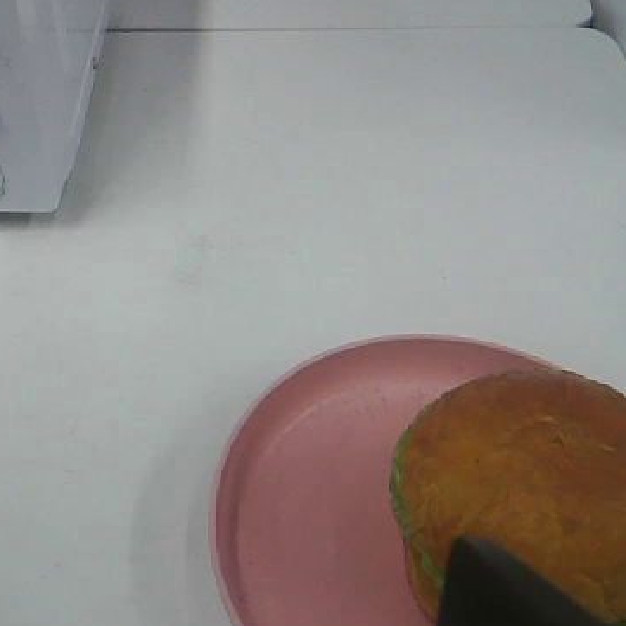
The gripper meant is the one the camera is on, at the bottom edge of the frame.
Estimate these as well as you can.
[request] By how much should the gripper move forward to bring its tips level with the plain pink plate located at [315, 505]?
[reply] 23.8cm
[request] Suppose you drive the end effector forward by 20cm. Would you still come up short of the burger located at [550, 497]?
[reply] no
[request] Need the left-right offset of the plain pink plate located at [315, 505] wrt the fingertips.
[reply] right 5.5cm
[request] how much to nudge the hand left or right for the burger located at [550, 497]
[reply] right 11.4cm
